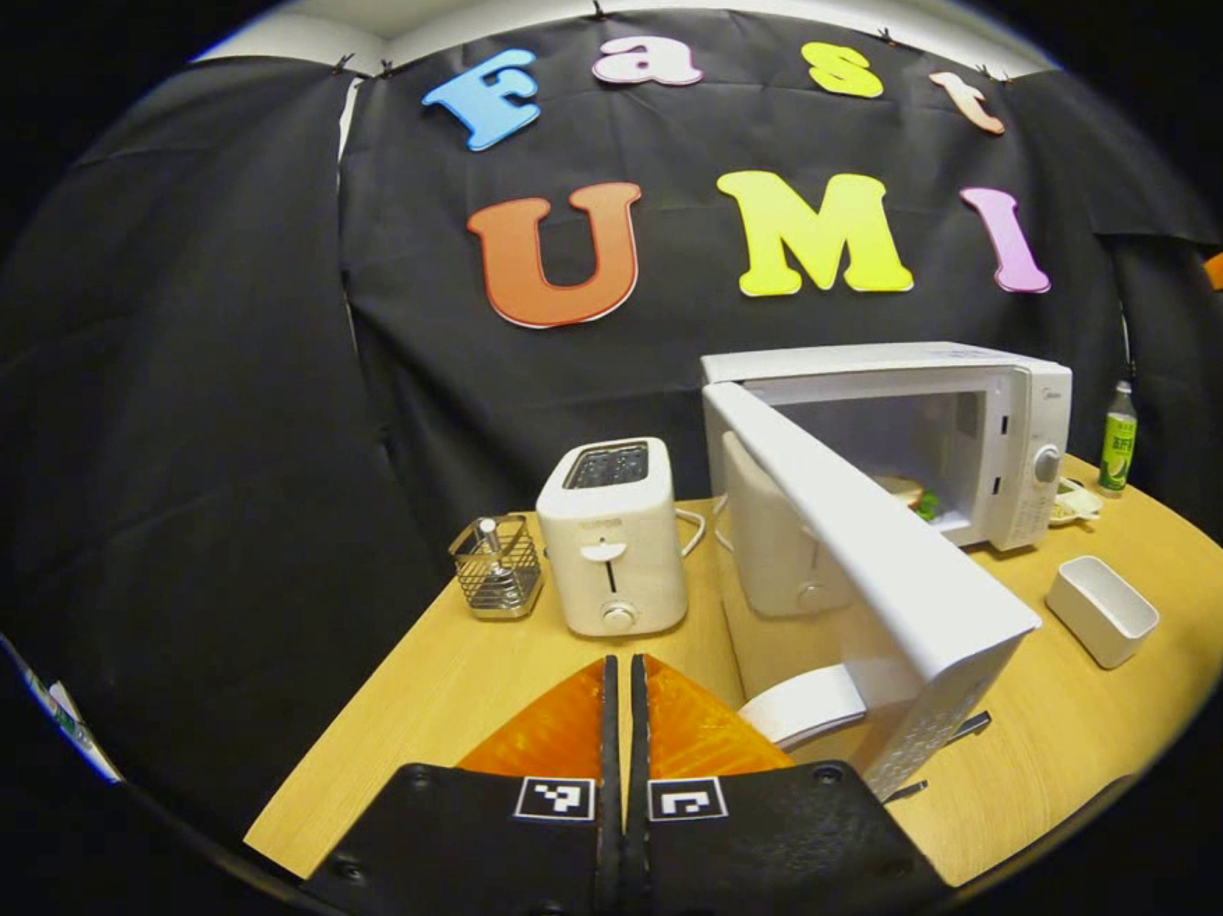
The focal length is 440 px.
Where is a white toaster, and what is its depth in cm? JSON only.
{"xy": [605, 504], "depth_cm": 34.7}
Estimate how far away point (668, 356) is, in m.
0.72
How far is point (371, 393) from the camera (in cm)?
68.0
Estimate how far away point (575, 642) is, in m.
0.40
